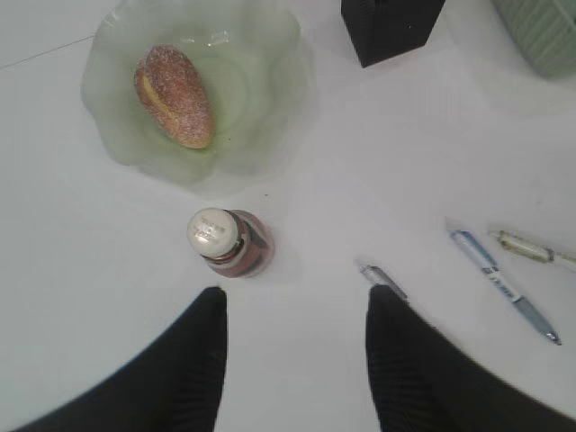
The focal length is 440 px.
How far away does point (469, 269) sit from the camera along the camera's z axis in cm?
43.1

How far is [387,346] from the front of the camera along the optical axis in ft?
0.32

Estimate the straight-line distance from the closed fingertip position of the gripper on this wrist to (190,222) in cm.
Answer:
18.4

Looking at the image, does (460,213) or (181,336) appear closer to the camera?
(181,336)

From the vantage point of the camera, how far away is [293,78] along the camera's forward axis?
16.82 inches

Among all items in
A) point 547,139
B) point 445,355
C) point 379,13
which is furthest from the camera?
point 547,139

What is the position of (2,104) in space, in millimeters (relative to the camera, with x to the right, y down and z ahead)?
(-316, -107, 492)

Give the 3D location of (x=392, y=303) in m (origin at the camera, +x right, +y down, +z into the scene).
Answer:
(0.025, 0.024, 0.106)

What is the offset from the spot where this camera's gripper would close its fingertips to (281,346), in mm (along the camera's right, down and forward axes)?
(-10, 108, 309)

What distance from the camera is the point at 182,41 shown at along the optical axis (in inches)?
18.90

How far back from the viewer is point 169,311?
44.1 centimetres

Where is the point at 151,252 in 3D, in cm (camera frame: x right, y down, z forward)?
(-14.0, 5.1, 45.2)

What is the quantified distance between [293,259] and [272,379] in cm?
11.5

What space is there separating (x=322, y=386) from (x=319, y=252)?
0.413 ft

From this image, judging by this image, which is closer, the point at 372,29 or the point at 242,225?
the point at 242,225

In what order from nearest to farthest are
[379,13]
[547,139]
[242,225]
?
[242,225] → [379,13] → [547,139]

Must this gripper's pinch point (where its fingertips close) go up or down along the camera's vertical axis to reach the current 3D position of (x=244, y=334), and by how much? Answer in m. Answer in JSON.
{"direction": "down", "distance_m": 0.098}

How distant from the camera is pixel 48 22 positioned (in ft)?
1.66

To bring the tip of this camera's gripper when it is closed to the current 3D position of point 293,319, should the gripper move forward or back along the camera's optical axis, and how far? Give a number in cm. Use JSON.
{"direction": "forward", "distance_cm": 31.3}

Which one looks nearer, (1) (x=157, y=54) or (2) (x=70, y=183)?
(1) (x=157, y=54)

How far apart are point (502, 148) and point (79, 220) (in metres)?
0.44

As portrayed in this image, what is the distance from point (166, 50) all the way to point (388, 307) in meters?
0.39

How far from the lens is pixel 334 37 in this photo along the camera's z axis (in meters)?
0.48

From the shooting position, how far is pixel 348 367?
42.2 centimetres

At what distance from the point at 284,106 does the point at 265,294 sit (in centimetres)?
18.7

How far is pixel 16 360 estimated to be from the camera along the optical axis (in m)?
0.44

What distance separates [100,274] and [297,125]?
0.25 meters
